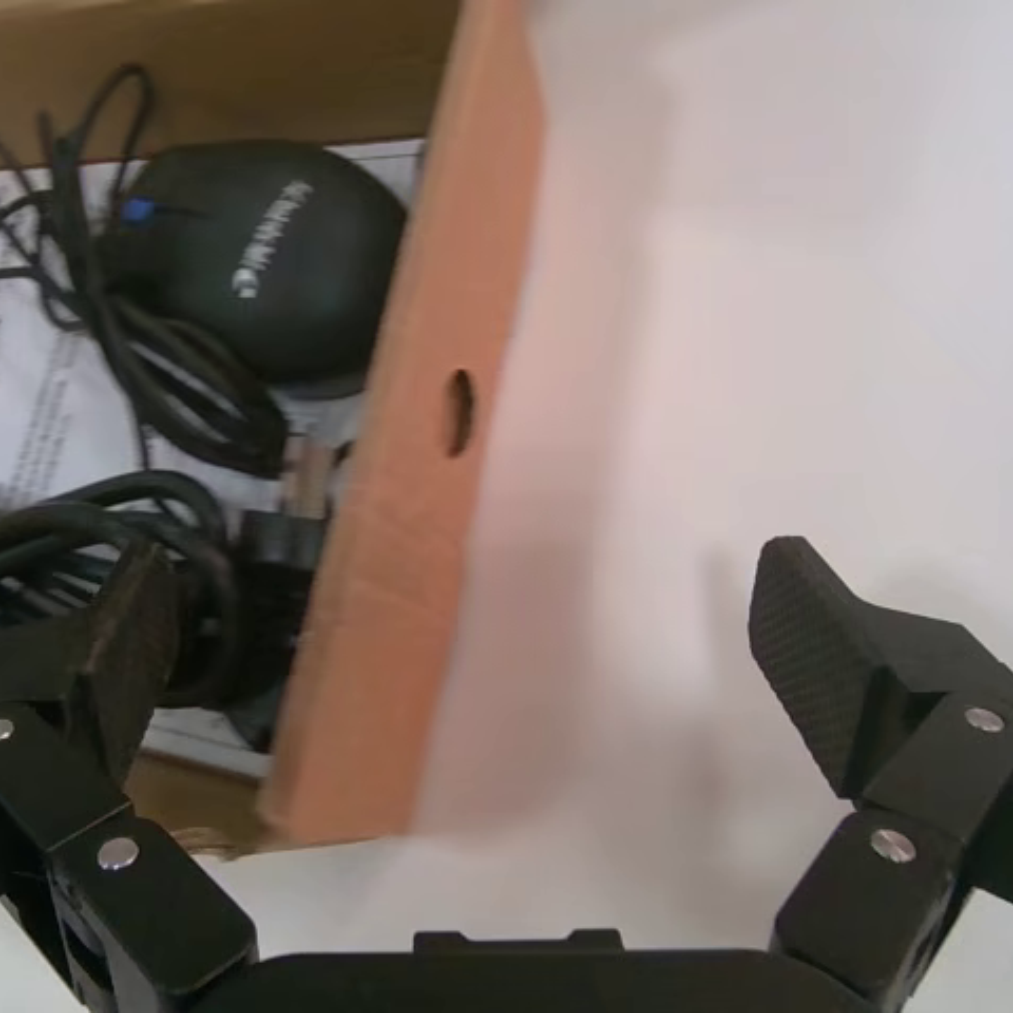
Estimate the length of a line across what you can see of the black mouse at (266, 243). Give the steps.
Physical size ≈ 5.0 cm
Edge pixels: (218, 337), (318, 146)
Size in the image = √((318 − 218)² + (337 − 146)²) = 216 px
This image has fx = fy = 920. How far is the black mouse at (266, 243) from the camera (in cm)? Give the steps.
Distance = focal length × physical size ÷ size in the image = 920 × 5.0 ÷ 216 = 21.3 cm
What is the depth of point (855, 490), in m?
0.18
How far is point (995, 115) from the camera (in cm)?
19.0
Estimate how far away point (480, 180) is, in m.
0.19
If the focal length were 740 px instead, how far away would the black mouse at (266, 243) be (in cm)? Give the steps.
Distance = focal length × physical size ÷ size in the image = 740 × 5.0 ÷ 216 = 17.1 cm
